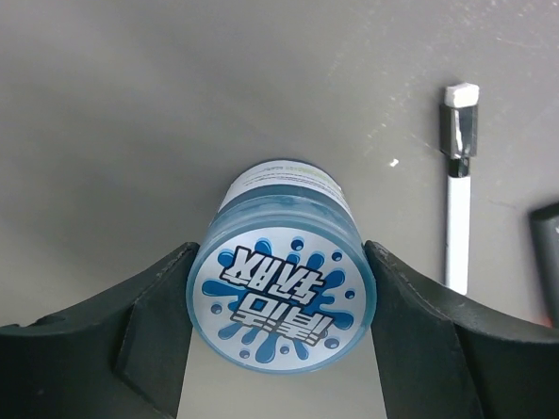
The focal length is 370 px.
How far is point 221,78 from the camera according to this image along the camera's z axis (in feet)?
0.522

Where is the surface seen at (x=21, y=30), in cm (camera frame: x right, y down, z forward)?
(-10.9, -7.5, 15.2)

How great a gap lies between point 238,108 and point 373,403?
0.653 feet

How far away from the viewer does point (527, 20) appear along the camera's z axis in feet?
0.488

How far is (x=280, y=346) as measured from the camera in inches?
4.98

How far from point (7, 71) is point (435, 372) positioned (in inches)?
7.75

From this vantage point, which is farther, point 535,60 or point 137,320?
point 535,60

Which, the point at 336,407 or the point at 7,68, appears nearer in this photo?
the point at 7,68

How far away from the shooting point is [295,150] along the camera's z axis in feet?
0.562

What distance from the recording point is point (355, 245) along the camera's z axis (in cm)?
11.6

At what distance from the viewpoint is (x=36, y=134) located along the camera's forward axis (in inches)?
6.67

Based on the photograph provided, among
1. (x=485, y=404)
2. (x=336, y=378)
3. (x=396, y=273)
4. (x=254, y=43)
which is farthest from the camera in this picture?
(x=336, y=378)

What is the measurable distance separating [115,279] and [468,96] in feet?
0.639

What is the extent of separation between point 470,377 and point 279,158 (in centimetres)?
12.7

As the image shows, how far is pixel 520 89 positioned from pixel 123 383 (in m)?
0.185

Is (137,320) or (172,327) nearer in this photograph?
(137,320)

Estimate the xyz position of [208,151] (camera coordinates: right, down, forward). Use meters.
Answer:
(-0.033, -0.027, 0.172)

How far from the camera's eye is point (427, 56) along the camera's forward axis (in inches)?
6.09

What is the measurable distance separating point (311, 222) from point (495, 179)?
117 mm

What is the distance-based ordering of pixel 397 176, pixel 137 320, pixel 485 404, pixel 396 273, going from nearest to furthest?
pixel 485 404
pixel 137 320
pixel 396 273
pixel 397 176

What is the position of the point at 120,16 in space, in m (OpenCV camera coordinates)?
(-0.066, -0.080, 0.150)

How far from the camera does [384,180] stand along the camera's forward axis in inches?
6.94

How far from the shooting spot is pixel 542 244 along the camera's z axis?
0.595ft
